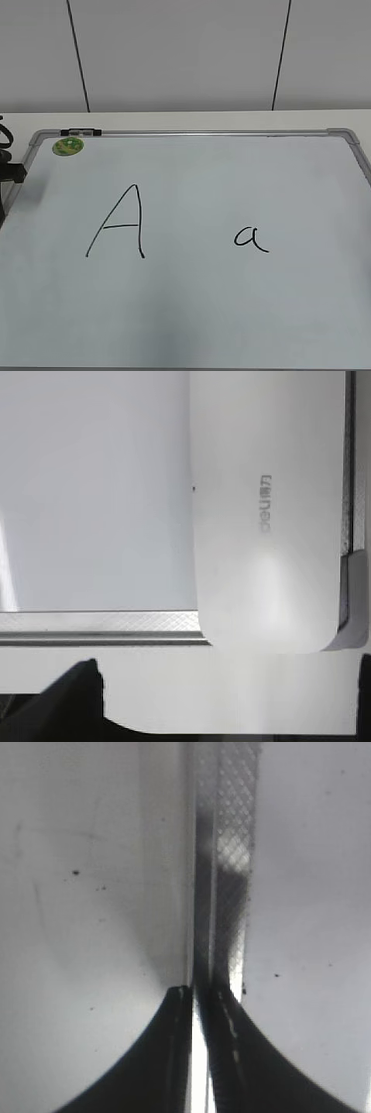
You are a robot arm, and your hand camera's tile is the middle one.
Robot, how far forward along the tool axis is the eraser located at [270, 507] from your fingertips? A rough figure will do.
Answer: 12 centimeters.
can u tell if the eraser located at [270, 507] is left or right of gripper
Answer: Right.
